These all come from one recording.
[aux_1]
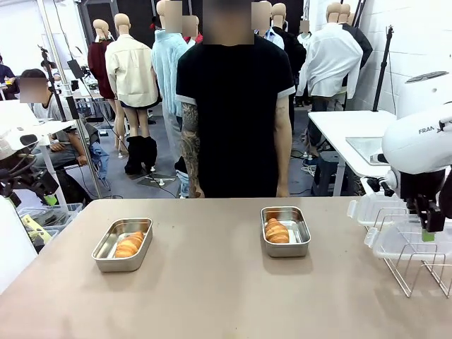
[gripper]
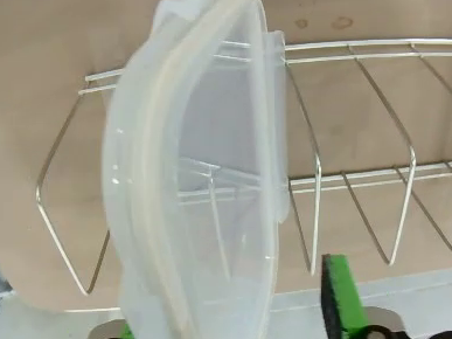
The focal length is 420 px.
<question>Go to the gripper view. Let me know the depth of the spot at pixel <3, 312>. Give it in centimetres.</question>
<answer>Estimated at 168.9 cm.</answer>
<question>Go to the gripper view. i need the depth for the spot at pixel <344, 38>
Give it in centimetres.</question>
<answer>Around 22.3 cm.</answer>
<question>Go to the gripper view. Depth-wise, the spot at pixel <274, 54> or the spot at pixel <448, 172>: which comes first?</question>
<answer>That's the spot at pixel <274, 54>.</answer>
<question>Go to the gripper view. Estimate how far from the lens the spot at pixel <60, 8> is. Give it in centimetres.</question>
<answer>Approximately 21.4 cm.</answer>
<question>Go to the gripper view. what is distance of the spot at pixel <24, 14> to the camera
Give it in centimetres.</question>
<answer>It's roughly 21.5 cm from the lens.</answer>
